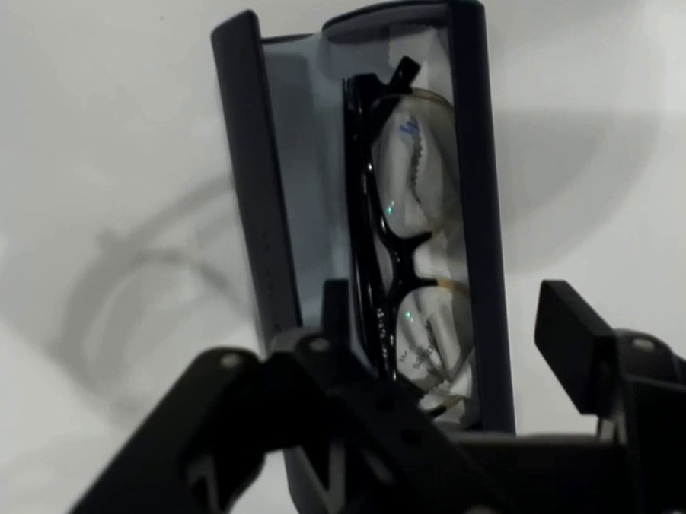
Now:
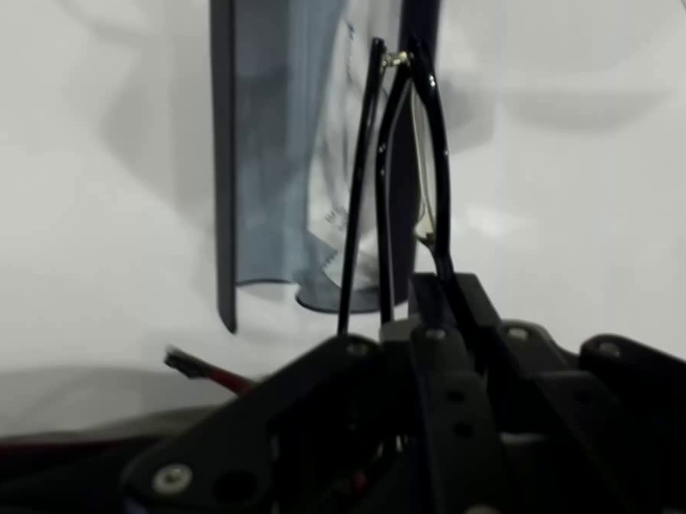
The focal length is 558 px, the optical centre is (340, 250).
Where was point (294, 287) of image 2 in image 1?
hidden
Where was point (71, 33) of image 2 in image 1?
[58, 206]
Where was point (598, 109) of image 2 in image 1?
[682, 174]
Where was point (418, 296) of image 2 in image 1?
on the gripper
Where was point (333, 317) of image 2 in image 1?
hidden
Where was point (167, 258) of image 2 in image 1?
hidden
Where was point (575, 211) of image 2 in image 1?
[678, 291]
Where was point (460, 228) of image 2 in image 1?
hidden
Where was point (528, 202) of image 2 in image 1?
[622, 292]
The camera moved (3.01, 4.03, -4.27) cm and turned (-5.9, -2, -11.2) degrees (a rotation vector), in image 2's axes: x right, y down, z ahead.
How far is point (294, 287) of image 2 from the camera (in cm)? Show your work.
Match in image 1: hidden, so can't triangulate
Estimated depth ~ 28.4 cm
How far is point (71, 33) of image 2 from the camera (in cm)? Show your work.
Match in image 1: (58, 206)
Lens distortion: small
With the camera's turn undone = (58, 206) rotated by (5.9, 2, 11.2) degrees = (96, 97)
Shift in y = 97 - 33 = 64 px
Pixels from centre = 97 - 250 = -153 px
Depth = (focal length * move down - pixels from centre * move ahead) / shift = (558 * 4.03 - (-153) * (-4.27)) / 64 = (2248.74 - 653.31) / 64 = 1595.43 / 64 = 24.9 cm
